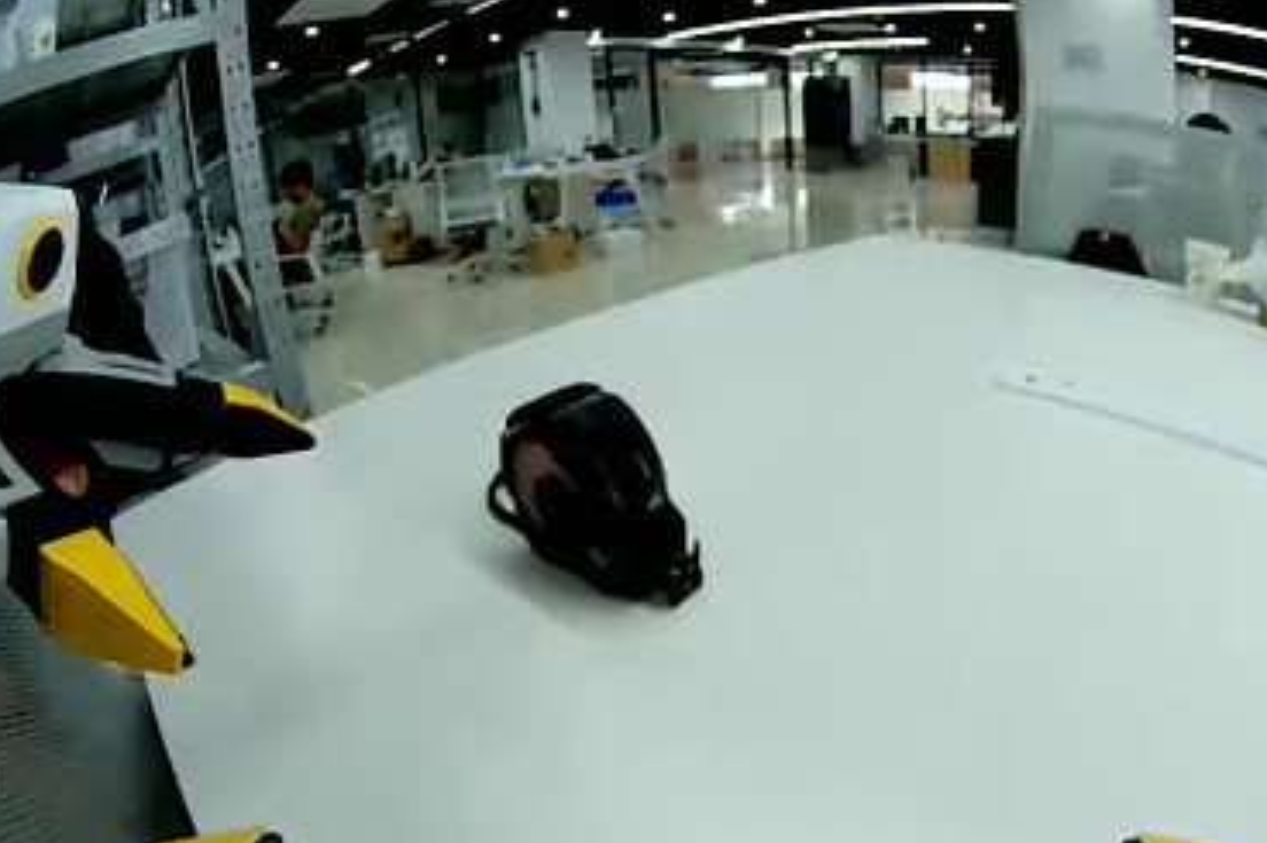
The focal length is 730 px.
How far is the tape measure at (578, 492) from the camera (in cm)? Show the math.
True span ≈ 9.7 cm
Endpoints: (539, 396), (621, 596)
Apparent span = √((621 - 539)² + (596 - 396)²) = 216 px
Distance from the camera = focal length × true span / apparent span = 730 × 9.7 / 216 = 32.8 cm
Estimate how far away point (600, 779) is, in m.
0.236
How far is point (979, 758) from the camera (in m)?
0.229
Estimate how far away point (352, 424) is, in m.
0.552
